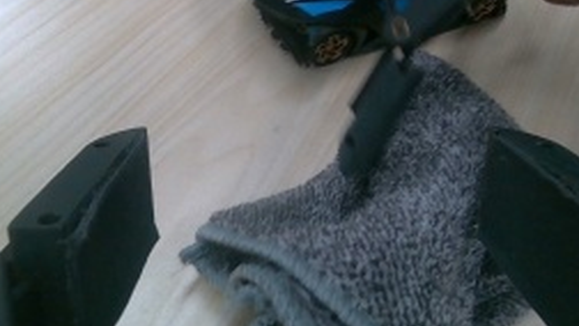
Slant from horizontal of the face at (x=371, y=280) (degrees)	4 deg
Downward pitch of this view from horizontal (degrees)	58 deg
